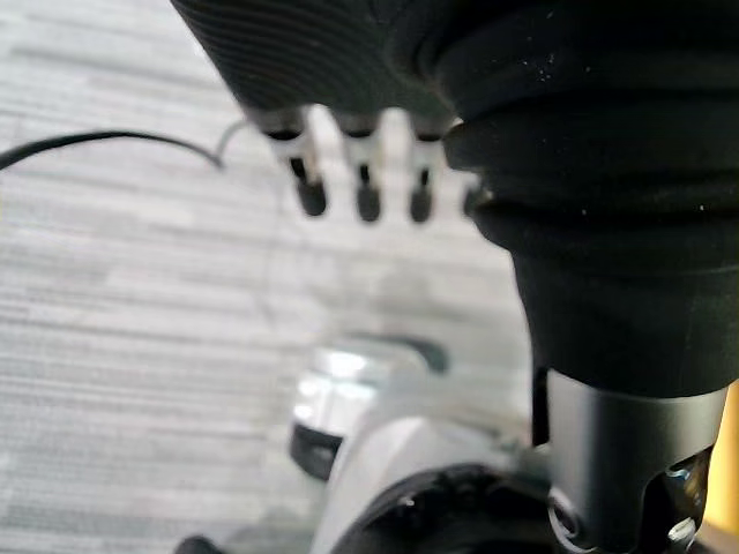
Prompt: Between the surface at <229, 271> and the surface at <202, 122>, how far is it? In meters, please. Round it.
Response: 0.26 m

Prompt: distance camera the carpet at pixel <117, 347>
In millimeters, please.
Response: 526 mm

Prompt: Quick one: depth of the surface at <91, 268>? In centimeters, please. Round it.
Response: 54 cm

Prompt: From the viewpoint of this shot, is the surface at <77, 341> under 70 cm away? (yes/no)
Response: yes

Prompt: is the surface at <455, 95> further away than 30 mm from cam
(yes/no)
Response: yes

